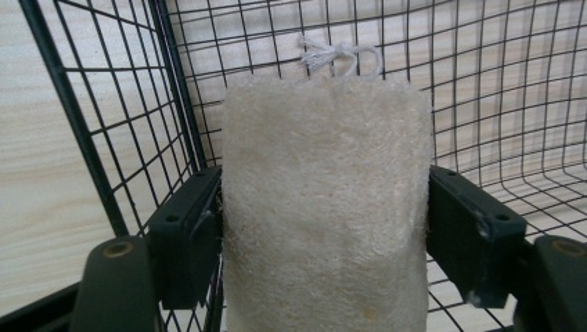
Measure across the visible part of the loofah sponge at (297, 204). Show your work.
Real span ≈ 5.5 cm
Opposite edges: (224, 204), (425, 204)
Span in the image = 425 - 224 = 201 px
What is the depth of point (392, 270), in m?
0.075
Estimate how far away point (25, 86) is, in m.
0.129
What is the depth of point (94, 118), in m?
0.137
